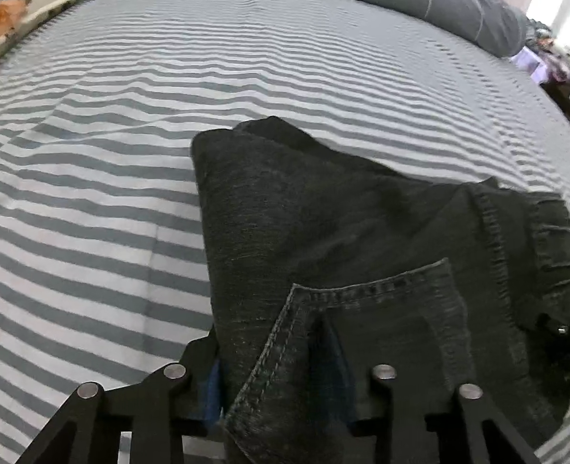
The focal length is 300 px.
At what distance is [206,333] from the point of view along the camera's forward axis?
0.427ft

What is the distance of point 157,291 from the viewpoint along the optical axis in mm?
136

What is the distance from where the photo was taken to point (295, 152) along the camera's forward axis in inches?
6.12

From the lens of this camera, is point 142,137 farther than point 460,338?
Yes

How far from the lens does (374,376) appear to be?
0.235 ft

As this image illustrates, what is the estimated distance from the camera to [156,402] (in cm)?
6.1

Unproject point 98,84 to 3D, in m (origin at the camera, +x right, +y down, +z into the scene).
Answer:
(-0.180, -0.145, 0.217)

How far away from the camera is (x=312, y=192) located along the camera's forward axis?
142 millimetres

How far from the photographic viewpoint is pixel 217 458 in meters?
0.096

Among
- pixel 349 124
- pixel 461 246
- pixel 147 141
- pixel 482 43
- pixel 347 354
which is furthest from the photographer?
pixel 482 43

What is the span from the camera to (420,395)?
0.064m

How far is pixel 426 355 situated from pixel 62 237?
0.690 ft

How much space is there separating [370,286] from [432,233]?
2.04 inches

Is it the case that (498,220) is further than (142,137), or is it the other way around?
(142,137)

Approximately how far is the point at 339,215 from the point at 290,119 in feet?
0.373

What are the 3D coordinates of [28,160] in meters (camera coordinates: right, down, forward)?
(-0.201, -0.057, 0.161)

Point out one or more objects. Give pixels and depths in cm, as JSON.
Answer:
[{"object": "dark grey denim pants", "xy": [323, 220], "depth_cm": 13.7}, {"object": "back pocket", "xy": [351, 345], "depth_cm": 8.8}, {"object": "bed sheet", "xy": [60, 211], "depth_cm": 14.6}]

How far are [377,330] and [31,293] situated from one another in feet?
0.613
